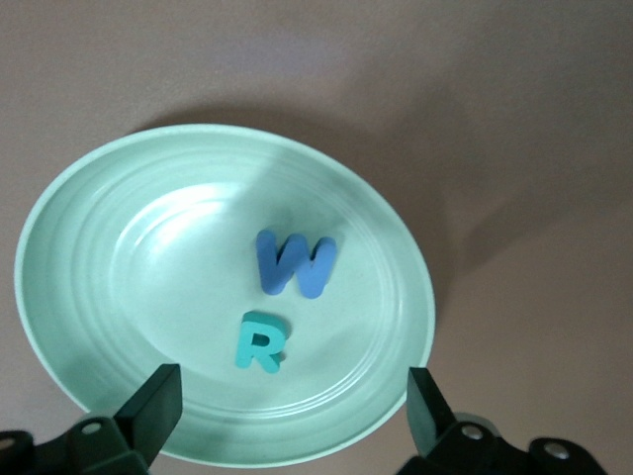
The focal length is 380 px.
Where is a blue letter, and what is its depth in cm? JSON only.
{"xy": [313, 271], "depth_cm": 18.8}
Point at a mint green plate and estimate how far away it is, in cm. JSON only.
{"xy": [136, 277], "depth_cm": 20.0}
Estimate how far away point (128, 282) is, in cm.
20.1
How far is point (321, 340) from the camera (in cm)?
21.5
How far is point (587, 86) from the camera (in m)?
0.160
